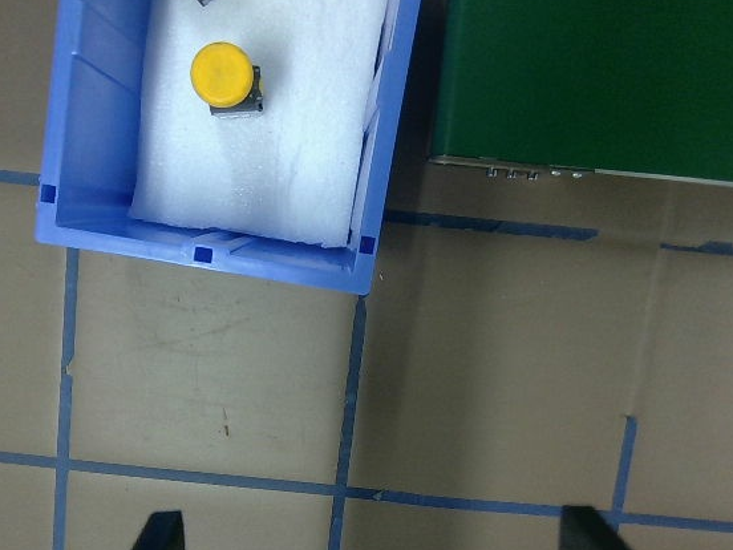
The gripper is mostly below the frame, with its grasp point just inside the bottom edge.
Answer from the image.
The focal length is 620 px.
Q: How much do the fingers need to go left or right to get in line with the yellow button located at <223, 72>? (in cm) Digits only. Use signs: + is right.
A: -7.3
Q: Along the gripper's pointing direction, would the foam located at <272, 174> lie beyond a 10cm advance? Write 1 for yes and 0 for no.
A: 1
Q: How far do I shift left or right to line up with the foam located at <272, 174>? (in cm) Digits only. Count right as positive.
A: -5.0
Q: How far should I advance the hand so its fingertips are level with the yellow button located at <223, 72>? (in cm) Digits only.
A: 23.6
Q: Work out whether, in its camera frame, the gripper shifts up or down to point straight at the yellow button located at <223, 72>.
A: up
